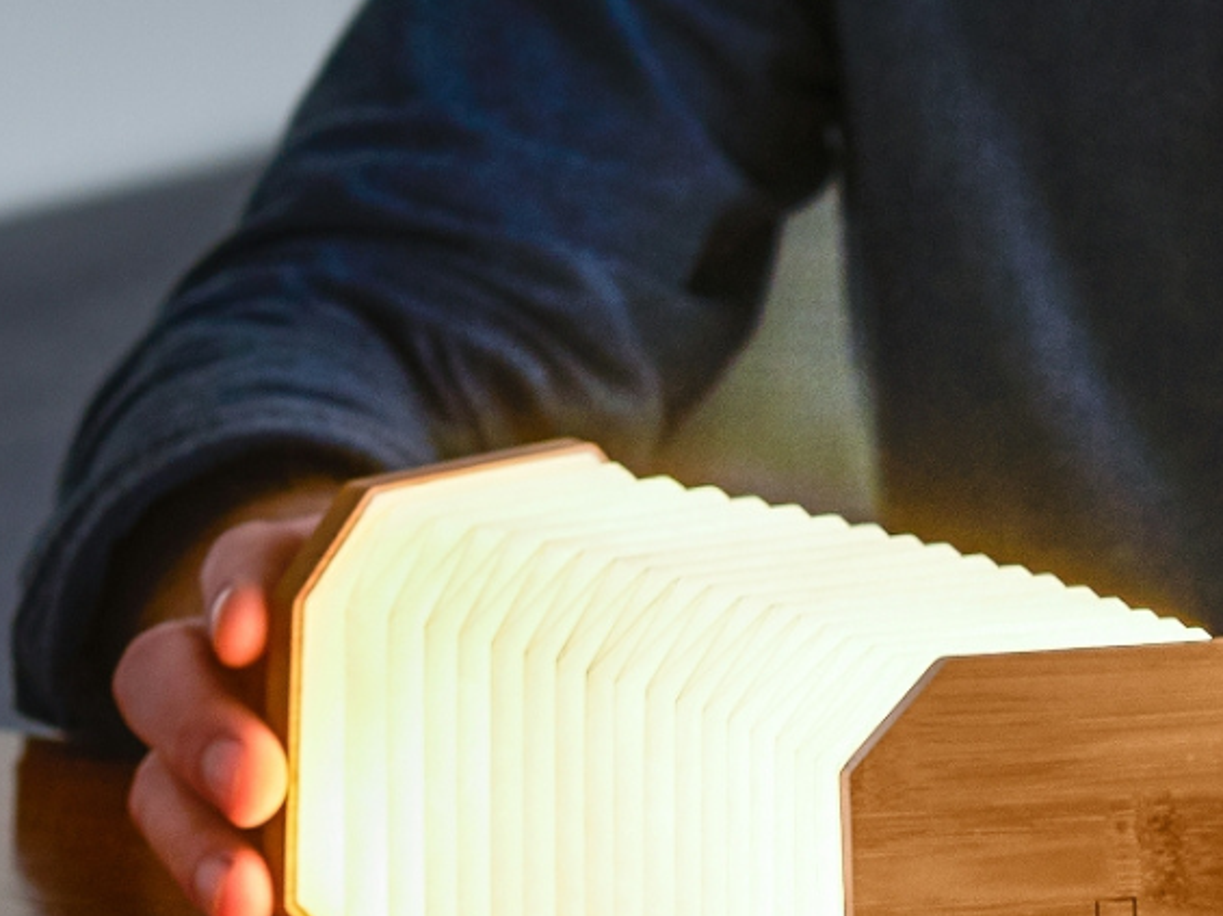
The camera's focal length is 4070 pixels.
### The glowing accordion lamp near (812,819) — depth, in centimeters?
77.0cm.

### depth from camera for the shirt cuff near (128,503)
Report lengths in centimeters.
111.4cm.

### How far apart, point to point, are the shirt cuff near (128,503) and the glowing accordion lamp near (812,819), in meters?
0.397m.

